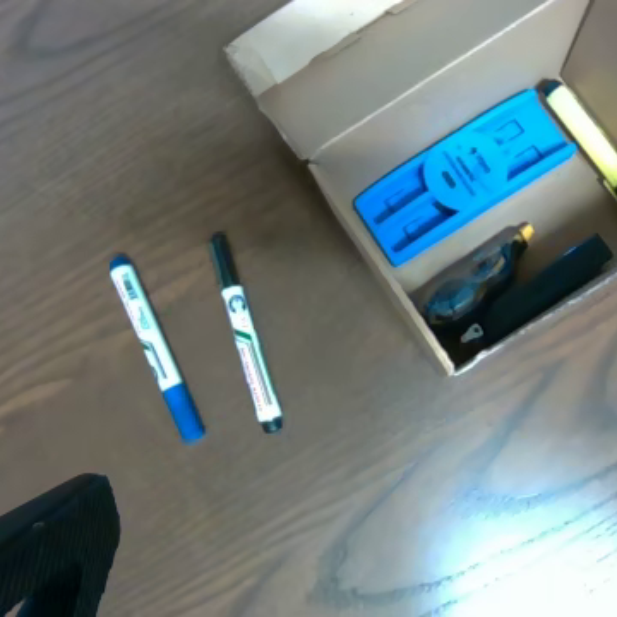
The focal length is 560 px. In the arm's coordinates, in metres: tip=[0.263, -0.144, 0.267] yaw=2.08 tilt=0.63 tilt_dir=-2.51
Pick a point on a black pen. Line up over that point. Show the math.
Black pen: at (245, 329)
Spot straight below the gripper: (401, 430)
Error right in the picture ≈ -0.104 m
Error up in the picture ≈ 0.065 m
Picture right, in the arm's axes = (cos(yaw), sin(yaw)) = (cos(2.08), sin(2.08)) = (-0.487, 0.873)
Picture up, in the arm's axes = (-sin(yaw), cos(yaw)) = (-0.873, -0.487)
Move = error right × picture right + error up × picture up = -0.104 × (-0.487, 0.873) + 0.065 × (-0.873, -0.487) = (-0.006, -0.122) m
Target = tip + move = (0.263, -0.144) + (-0.006, -0.122) = (0.257, -0.266) m
Length of the move = √((-0.006)² + (-0.122)²) = 0.122 m
Lined up before moving (within 0.02 m)? 0.122 ≥ 0.02, so no
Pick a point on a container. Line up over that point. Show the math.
Container: at (381, 69)
Spot straight below the gripper: (401, 430)
Error right in the picture ≈ -0.010 m
Error up in the picture ≈ 0.212 m
Picture right, in the arm's axes = (cos(yaw), sin(yaw)) = (cos(2.08), sin(2.08)) = (-0.487, 0.873)
Picture up, in the arm's axes = (-sin(yaw), cos(yaw)) = (-0.873, -0.487)
Move = error right × picture right + error up × picture up = -0.010 × (-0.487, 0.873) + 0.212 × (-0.873, -0.487) = (-0.180, -0.112) m
Target = tip + move = (0.263, -0.144) + (-0.180, -0.112) = (0.083, -0.256) m
Length of the move = √((-0.180)² + (-0.112)²) = 0.212 m
Lined up before moving (within 0.02 m)? 0.212 ≥ 0.02, so no
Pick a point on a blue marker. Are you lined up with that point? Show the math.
Blue marker: at (155, 347)
Spot straight below the gripper: (401, 430)
Error right in the picture ≈ -0.166 m
Error up in the picture ≈ 0.053 m
Picture right, in the arm's axes = (cos(yaw), sin(yaw)) = (cos(2.08), sin(2.08)) = (-0.487, 0.873)
Picture up, in the arm's axes = (-sin(yaw), cos(yaw)) = (-0.873, -0.487)
Move = error right × picture right + error up × picture up = -0.166 × (-0.487, 0.873) + 0.053 × (-0.873, -0.487) = (0.035, -0.171) m
Target = tip + move = (0.263, -0.144) + (0.035, -0.171) = (0.298, -0.315) m
Length of the move = √(0.035² + (-0.171)²) = 0.175 m
Lined up (within 0.02 m)? 0.175 ≥ 0.02, so no
